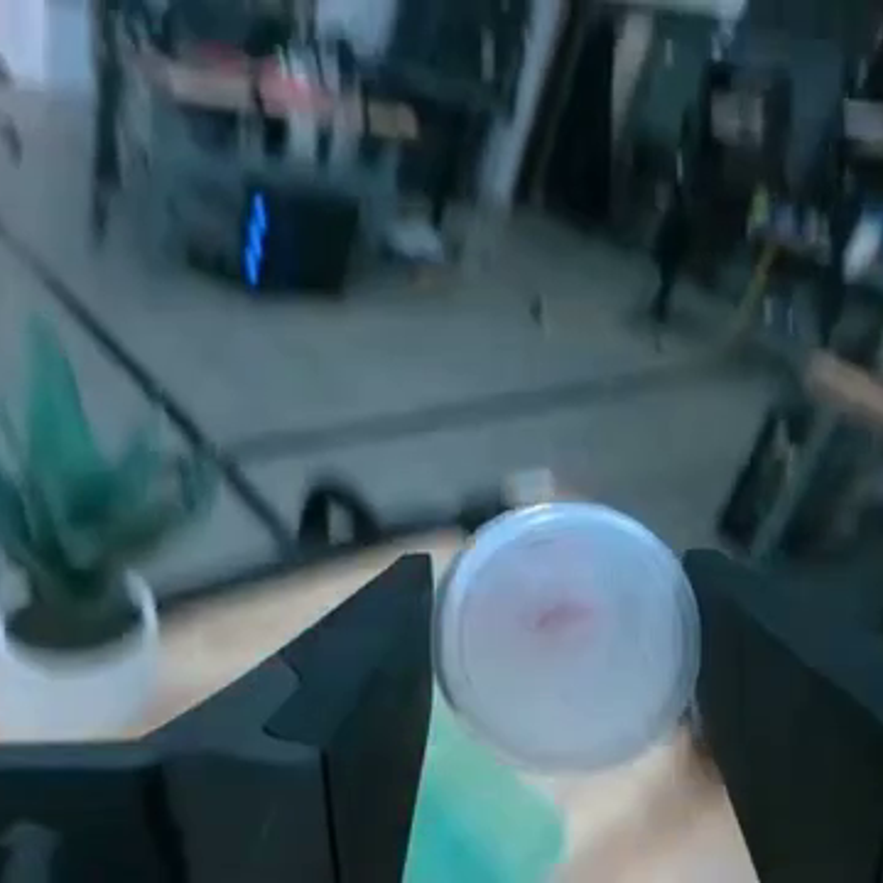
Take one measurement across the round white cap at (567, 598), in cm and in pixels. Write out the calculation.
Actual span: about 3.3 cm
Endpoints: (567, 504), (567, 768)
Span in the image = 768 - 504 = 264 px
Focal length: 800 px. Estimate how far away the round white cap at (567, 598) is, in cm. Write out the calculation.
Distance = focal length * actual span / span in the image = 800 * 3.3 / 264 = 10.0 cm
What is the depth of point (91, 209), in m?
4.00
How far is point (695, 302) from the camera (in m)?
4.91
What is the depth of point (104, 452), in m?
0.49
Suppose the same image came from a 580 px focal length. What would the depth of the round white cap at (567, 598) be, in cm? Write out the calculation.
Distance = focal length * actual span / span in the image = 580 * 3.3 / 264 = 7.2 cm
